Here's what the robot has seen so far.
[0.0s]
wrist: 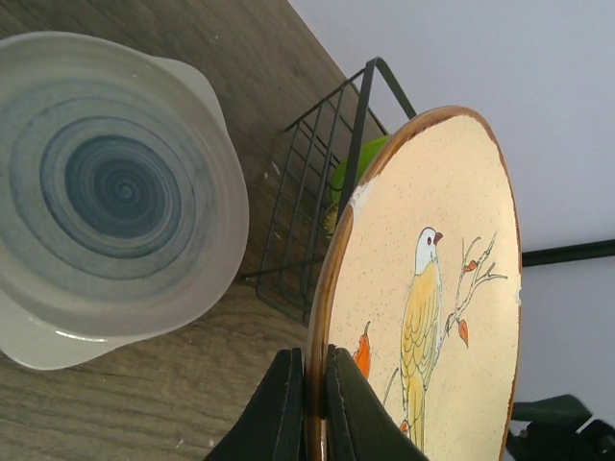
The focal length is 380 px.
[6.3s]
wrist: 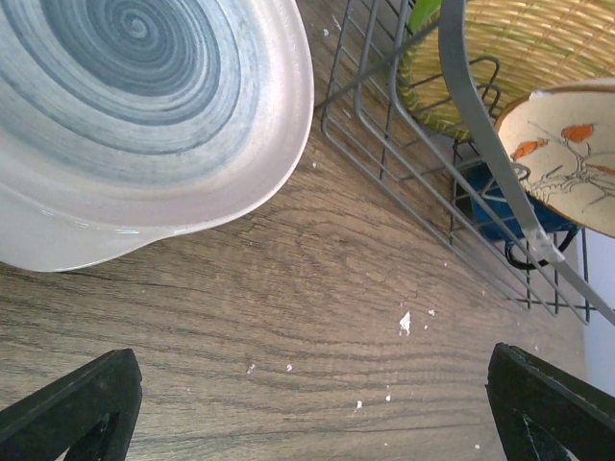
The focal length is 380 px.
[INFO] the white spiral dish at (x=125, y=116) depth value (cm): 15.5
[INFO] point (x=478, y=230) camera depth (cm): 39.1
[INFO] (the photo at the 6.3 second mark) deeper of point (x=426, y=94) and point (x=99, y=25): point (x=426, y=94)
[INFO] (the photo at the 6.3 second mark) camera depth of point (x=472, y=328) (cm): 37.8
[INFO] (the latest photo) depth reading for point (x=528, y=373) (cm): 7.7
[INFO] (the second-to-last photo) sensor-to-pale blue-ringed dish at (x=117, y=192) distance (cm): 23.5
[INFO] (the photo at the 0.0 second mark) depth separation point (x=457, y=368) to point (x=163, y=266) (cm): 6.4
